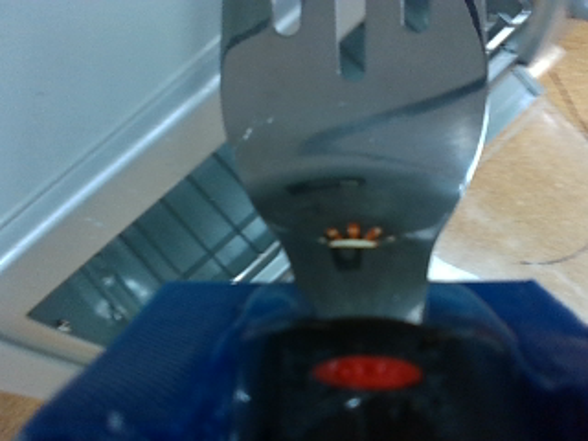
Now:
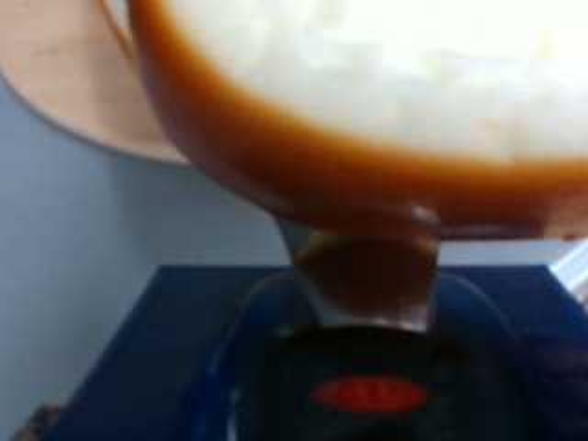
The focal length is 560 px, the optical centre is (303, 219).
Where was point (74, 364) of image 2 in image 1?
out of view
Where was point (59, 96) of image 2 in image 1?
out of view
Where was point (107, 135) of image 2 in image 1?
out of view
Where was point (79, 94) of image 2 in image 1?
out of view
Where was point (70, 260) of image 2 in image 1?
out of view
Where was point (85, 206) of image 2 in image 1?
out of view
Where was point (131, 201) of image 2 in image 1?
out of view
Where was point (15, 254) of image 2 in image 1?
out of view
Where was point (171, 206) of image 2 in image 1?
out of view
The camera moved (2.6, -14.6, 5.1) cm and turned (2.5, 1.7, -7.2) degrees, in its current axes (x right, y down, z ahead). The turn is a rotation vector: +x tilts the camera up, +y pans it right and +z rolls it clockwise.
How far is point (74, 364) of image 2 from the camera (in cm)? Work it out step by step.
In image 1: out of view, so can't triangulate
Depth ≈ 14.7 cm
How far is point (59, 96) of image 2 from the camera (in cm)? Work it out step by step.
In image 1: out of view, so can't triangulate
Depth ≈ 15.2 cm
